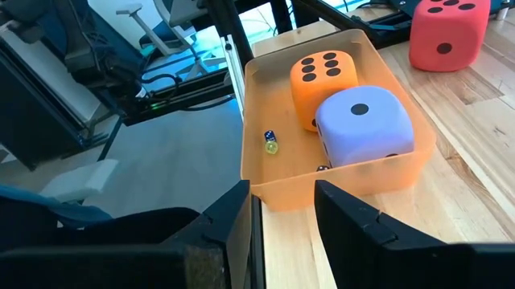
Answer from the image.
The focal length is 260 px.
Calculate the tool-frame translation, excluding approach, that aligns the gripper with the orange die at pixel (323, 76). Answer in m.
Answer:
0.062 right, then 0.021 up
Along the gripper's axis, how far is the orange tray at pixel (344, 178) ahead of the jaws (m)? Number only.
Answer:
0.128
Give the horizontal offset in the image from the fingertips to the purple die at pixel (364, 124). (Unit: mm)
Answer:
84 right
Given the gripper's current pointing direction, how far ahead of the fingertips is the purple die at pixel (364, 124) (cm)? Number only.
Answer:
13.9
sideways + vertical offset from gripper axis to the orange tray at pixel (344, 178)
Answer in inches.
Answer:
2.7 right, then 2.6 down
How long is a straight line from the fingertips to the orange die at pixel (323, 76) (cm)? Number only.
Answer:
23.3
